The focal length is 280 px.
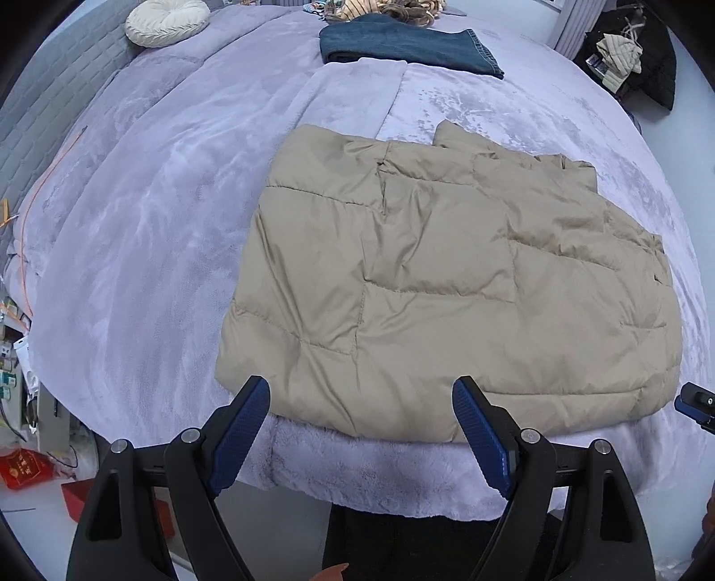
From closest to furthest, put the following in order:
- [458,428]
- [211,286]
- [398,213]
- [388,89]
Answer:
[458,428]
[398,213]
[211,286]
[388,89]

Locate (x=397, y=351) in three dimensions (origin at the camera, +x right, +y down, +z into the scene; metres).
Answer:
(0.026, 0.032, 0.186)

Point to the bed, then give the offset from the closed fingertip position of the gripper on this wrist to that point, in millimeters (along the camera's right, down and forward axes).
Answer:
(133, 250), offset (-273, -102, 116)

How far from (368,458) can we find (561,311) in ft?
0.66

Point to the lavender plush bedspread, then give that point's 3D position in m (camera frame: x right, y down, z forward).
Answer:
[156, 201], at (-0.263, -0.135, 0.267)

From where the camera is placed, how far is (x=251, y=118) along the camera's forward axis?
12.86 inches

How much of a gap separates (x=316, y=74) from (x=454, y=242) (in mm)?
427

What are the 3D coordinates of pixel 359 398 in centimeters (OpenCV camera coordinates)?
(-0.1, 6.4, 18.3)

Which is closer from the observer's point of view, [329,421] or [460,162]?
[329,421]

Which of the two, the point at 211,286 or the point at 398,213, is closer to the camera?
the point at 398,213

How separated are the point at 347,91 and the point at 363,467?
0.52 m

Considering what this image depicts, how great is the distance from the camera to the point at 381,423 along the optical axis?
186mm

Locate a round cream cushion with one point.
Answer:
[165,19]

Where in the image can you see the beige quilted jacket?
(447, 277)

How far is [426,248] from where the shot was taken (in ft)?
0.68

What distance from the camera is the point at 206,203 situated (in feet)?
0.91

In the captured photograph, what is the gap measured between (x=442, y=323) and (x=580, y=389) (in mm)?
149

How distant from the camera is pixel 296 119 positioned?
0.31m

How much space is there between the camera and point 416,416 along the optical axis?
0.18 metres

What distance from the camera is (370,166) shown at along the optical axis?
23.4 cm

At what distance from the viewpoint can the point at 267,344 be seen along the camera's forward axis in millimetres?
189
